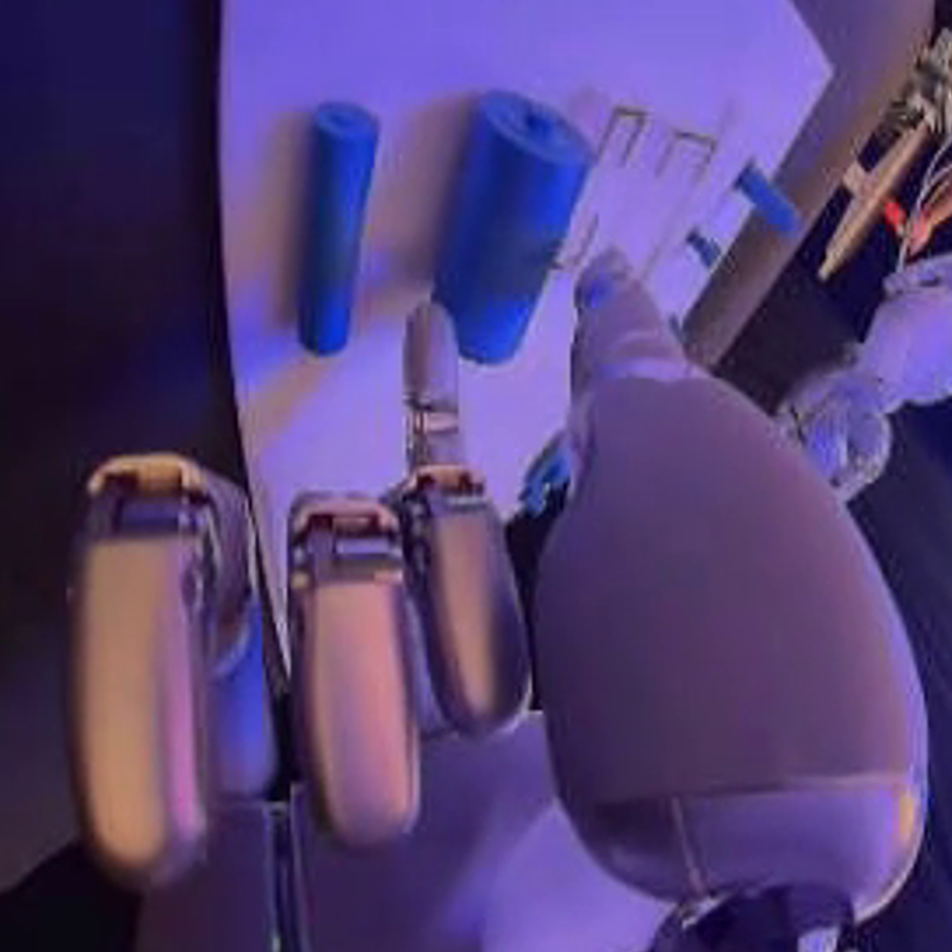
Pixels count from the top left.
- For the thick blue cylinder @ column 523, row 166, is its width over 0.02 m?
- Yes.
- I'd like the distance from the camera to the thick blue cylinder @ column 523, row 166. Report lengths in metres.
- 0.105 m.
